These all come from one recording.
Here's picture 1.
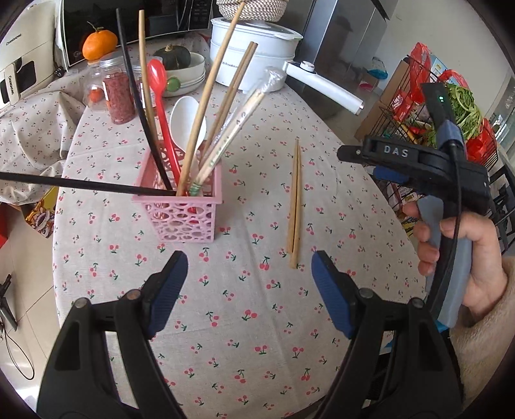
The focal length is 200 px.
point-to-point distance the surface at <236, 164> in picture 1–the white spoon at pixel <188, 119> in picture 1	15 centimeters
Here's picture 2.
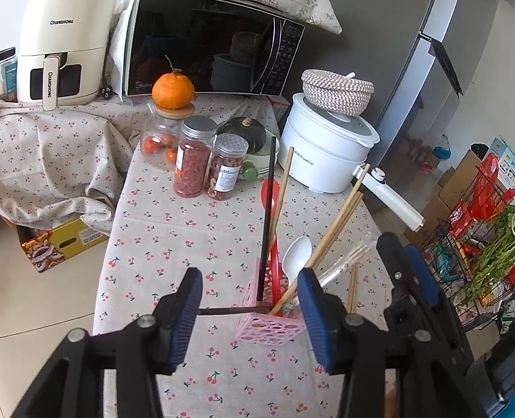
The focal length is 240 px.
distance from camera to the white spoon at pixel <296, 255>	27 centimeters
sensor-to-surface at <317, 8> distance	46 centimeters
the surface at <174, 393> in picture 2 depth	21 centimeters
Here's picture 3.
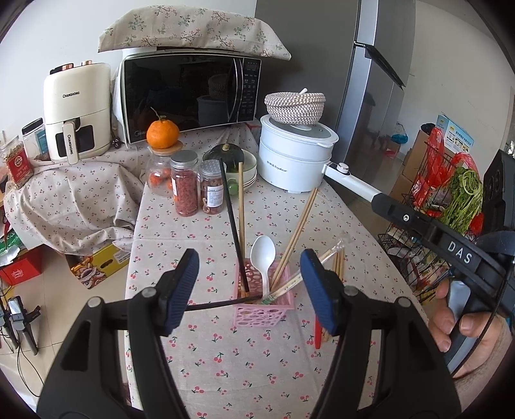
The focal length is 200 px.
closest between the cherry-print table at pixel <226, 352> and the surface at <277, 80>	the cherry-print table at pixel <226, 352>
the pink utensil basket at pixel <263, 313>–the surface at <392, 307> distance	20 centimeters
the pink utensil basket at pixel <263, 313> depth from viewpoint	23 centimeters
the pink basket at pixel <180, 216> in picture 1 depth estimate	18 centimeters
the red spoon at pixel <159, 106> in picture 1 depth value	17 centimeters
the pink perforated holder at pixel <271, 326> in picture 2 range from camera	25 centimeters
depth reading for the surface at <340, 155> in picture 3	65 centimeters
